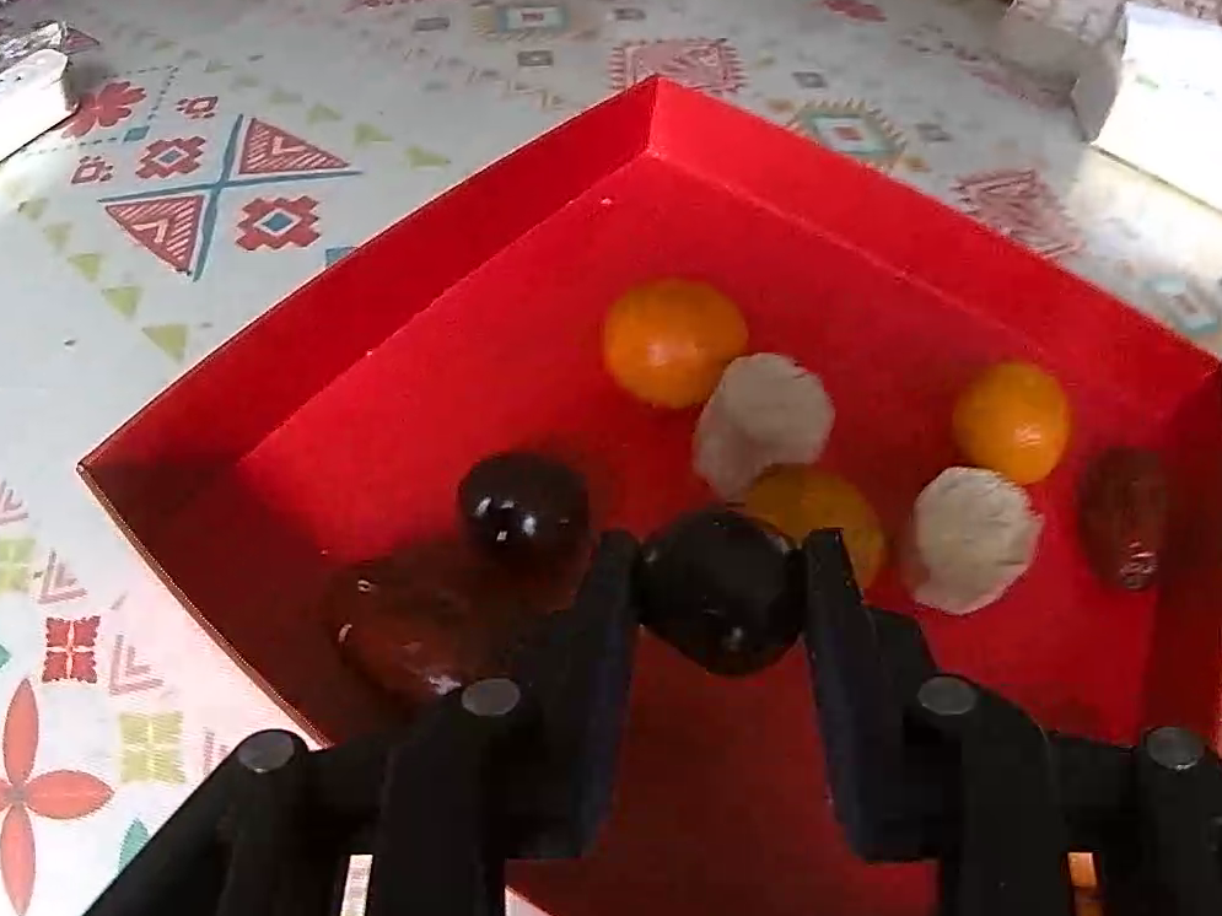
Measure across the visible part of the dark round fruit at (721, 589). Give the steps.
Physical size ≈ 2.3 cm
Endpoints: (682, 654), (761, 524)
Apparent size = √((761 − 682)² + (654 − 524)²) = 152 px
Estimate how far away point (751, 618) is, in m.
0.103
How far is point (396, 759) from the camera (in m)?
0.065
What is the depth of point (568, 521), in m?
0.149
